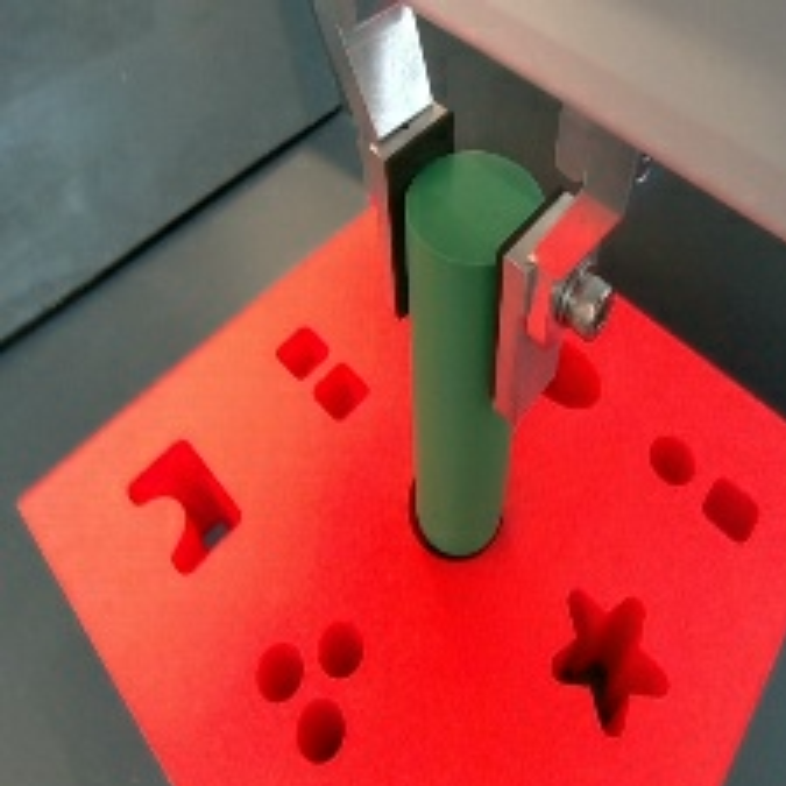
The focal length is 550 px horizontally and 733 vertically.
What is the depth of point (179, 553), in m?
0.196
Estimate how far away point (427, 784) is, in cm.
16.2
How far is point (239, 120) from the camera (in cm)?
36.9
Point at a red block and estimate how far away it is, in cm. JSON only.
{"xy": [330, 700], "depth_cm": 17.2}
